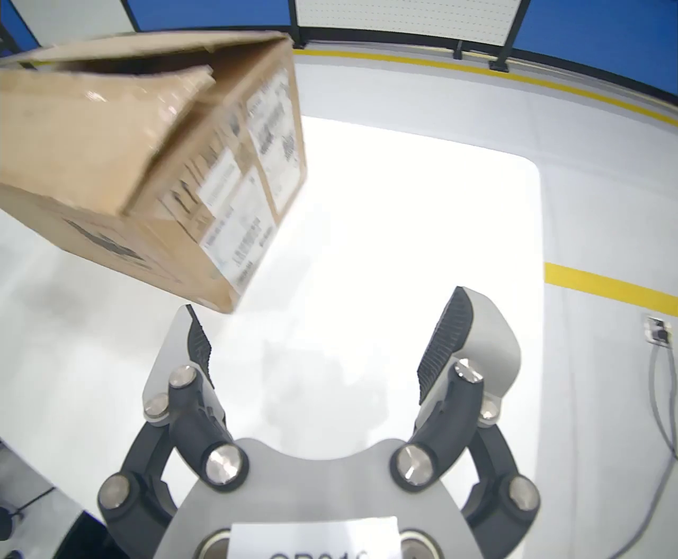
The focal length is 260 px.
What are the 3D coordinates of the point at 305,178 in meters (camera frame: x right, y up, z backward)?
(-0.045, 0.142, -0.375)

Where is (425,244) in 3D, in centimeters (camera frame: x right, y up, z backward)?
(11.2, 3.7, -31.9)

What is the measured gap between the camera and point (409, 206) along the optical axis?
348 mm

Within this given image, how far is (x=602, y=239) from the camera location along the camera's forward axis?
1.02 m

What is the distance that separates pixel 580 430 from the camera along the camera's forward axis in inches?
26.06

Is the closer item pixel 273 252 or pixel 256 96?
pixel 256 96

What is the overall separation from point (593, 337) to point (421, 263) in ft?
2.99

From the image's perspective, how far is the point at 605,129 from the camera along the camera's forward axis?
4.456ft

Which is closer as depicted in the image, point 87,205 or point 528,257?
point 87,205

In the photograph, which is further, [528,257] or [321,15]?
[321,15]

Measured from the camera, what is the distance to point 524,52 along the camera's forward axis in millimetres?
1615

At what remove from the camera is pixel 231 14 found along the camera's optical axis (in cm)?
187.6

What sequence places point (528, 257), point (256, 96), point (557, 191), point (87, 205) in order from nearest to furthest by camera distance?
point (87, 205)
point (256, 96)
point (528, 257)
point (557, 191)

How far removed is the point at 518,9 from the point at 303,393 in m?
2.46

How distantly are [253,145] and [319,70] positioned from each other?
2.02m

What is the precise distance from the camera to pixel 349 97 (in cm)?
157.6

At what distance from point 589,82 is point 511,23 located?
69.1 centimetres

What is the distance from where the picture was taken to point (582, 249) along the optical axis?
39.51 inches

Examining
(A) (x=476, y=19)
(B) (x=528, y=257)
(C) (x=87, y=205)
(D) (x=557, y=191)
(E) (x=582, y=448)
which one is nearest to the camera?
(C) (x=87, y=205)

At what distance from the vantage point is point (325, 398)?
0.24 m

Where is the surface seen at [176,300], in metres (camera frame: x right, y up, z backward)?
(-0.188, -0.030, -0.299)

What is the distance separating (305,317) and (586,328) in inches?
40.12

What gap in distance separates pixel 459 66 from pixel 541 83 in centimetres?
55.2
